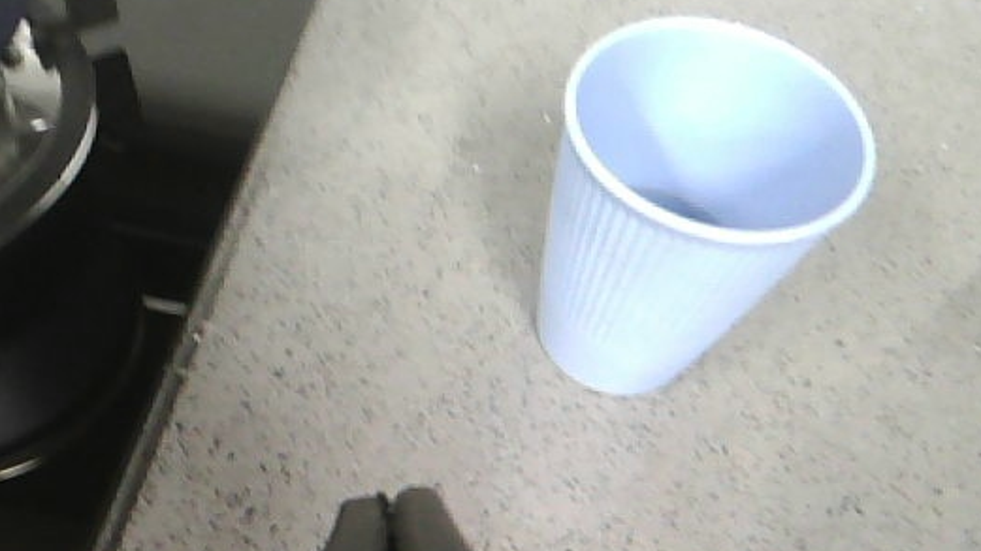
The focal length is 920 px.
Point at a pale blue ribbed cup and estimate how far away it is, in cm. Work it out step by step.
Position in the image: (716, 149)
Endpoints: (539, 300), (803, 55)
Span in pixels = sqrt((803 - 539)^2 + (300 - 55)^2) = 360 px
Physical span: about 10.8 cm
Distance from the camera = focal length * physical span / span in pixels = 920 * 10.8 / 360 = 27.6 cm
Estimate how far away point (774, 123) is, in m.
0.277
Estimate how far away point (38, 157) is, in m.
0.350
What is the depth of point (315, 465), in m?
0.302
